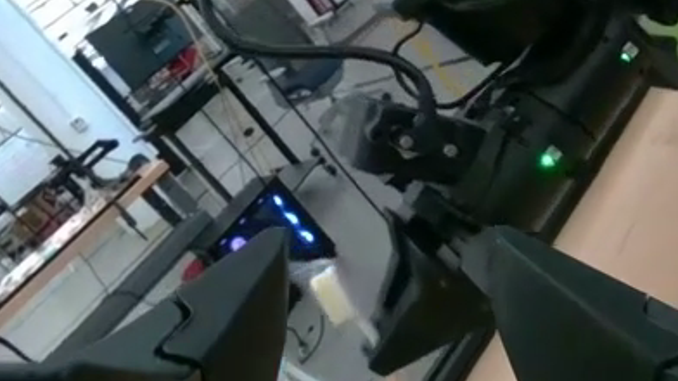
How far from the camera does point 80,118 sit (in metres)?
4.236

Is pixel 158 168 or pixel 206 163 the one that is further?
pixel 206 163

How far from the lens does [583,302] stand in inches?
2.90

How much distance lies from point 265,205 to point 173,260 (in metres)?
0.473

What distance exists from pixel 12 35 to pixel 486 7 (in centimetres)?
466.7

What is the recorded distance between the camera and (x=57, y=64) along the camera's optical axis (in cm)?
416.4

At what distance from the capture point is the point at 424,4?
0.233 meters

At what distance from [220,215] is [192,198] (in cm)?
28.8

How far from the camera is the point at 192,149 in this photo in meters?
3.221

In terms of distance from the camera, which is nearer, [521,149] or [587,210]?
[521,149]

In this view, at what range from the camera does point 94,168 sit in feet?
10.179

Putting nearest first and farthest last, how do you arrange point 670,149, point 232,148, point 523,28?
point 523,28 → point 670,149 → point 232,148

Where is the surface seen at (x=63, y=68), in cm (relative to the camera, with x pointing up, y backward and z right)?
(93.0, -417.5, -210.7)

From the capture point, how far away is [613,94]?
254 millimetres

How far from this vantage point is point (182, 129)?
3.149 metres

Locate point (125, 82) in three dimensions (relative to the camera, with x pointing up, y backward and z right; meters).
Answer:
(0.567, -2.882, -1.120)

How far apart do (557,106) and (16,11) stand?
4.730 meters

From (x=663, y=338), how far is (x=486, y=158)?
0.189 metres

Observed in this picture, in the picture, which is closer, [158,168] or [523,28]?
[523,28]

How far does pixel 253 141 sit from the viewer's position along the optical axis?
345.4 centimetres

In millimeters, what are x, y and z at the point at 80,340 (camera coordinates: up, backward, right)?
(-599, -2281, -1041)

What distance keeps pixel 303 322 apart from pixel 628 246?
199.3 centimetres

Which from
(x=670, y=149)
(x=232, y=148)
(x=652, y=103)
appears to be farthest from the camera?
(x=232, y=148)
